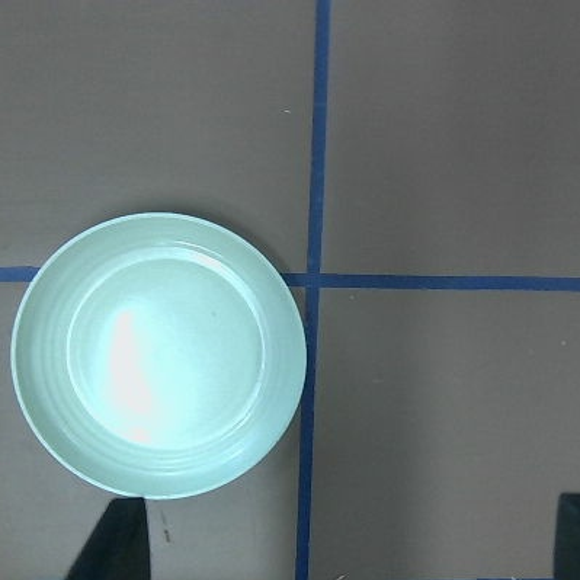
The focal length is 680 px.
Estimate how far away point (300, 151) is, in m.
0.479
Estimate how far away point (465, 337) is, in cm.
51.0
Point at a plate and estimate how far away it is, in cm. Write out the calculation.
Pixel: (160, 352)
Opposite edges: (13, 369), (304, 342)
Span in the image = sqrt((304 - 13)^2 + (369 - 342)^2) = 292 px
True span ≈ 20.0 cm
Distance = focal length * true span / span in the image = 680 * 20.0 / 292 = 46.6 cm
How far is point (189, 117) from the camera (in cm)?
46.9
